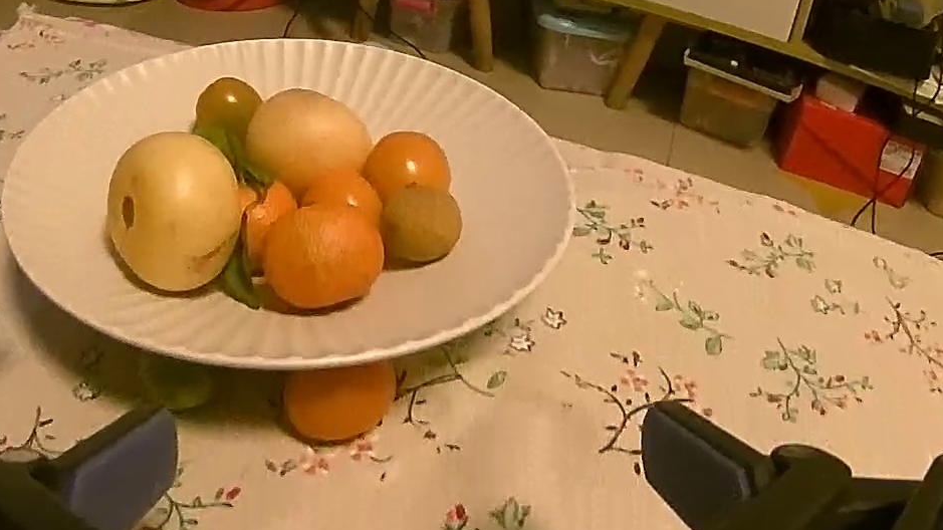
Is the orange fruit at <322, 251> less than 0.017 meters wide from edge to edge? Yes or no? no
Which is it in the photo: is the plate at <512, 184> to the left or to the right of the pale round fruit at <172, 188>? right
left or right: which way does the orange tomato at <401, 161> go to reach the pale round fruit at <172, 188>? left
The orange fruit at <322, 251> is the target. Which way does the pale round fruit at <172, 188> have to move in the image to reach it, right or left? right
Within the camera frame, is the orange tomato at <401, 161> situated up or down from the orange fruit at <322, 251>? up
